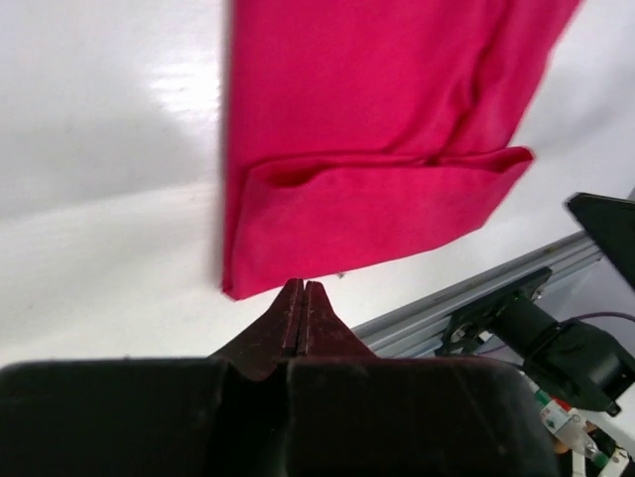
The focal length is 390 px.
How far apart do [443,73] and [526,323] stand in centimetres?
35.8

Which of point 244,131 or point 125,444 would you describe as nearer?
point 125,444

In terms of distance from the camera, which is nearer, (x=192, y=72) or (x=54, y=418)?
(x=54, y=418)

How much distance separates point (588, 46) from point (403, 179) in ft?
0.611

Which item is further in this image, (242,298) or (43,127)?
(242,298)

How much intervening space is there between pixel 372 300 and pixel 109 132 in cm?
23.4

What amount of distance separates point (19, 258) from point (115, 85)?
0.255ft

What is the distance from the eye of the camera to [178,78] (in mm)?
144

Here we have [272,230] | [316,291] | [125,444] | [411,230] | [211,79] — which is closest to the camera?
[125,444]

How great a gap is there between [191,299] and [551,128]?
310 mm

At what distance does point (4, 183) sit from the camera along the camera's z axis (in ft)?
0.436

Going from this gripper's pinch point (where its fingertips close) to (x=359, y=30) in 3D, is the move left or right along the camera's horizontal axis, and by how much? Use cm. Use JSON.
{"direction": "right", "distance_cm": 2.3}

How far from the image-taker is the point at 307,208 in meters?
0.206

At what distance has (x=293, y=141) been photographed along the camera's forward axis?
184mm

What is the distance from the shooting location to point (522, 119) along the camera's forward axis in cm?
28.1

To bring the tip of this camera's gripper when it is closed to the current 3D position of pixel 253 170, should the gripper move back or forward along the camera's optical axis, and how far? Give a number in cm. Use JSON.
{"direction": "forward", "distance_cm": 2.7}

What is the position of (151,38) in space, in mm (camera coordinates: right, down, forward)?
(-58, -71, 132)

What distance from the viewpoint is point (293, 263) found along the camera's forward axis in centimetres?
22.5

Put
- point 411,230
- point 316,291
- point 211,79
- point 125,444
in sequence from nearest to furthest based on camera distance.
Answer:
point 125,444 → point 316,291 → point 211,79 → point 411,230

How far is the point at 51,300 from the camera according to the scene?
0.167m

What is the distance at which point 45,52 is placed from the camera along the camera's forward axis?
11.9 centimetres

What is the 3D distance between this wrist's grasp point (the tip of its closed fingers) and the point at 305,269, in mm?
85

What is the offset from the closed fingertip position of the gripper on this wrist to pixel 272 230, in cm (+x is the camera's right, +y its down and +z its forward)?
(-1.9, -2.4, 5.2)

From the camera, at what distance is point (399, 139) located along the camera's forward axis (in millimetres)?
219

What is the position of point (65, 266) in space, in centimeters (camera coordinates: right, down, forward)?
(-10.7, 1.0, 16.2)

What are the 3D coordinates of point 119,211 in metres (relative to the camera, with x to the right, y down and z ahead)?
(-0.084, -0.014, 0.161)

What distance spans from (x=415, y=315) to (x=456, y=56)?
0.251 m
